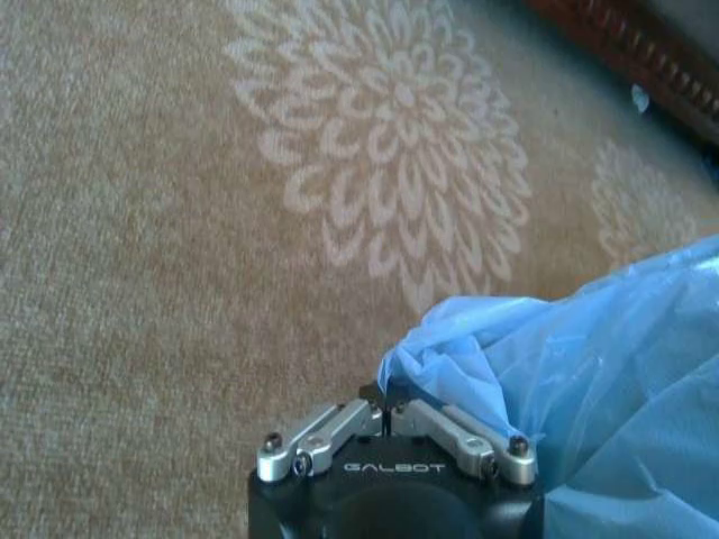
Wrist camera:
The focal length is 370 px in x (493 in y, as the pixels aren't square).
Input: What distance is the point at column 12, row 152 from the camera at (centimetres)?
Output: It's roughly 25.9 cm from the lens.
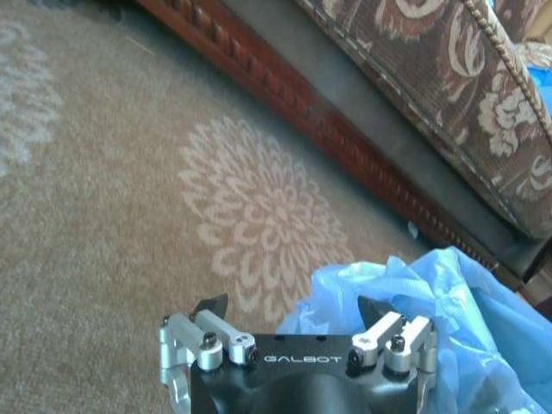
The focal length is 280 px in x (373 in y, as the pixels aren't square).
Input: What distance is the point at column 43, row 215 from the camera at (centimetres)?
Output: It's roughly 30.3 cm from the lens.
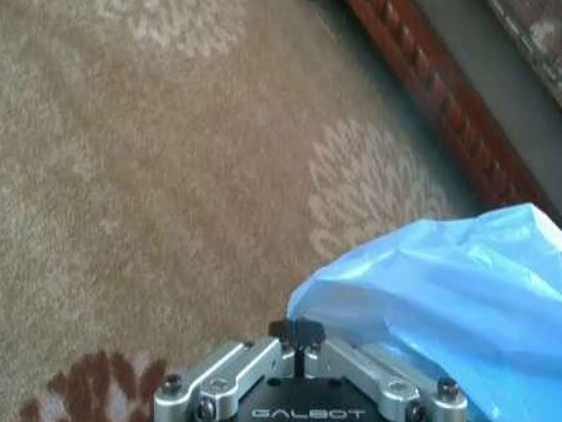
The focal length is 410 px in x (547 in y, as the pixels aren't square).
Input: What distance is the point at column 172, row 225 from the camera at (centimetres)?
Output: It's roughly 43.3 cm from the lens.
